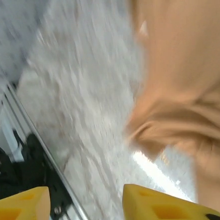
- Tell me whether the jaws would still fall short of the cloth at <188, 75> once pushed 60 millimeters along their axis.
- Yes.
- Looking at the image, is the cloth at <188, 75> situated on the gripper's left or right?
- Right, no doubt.
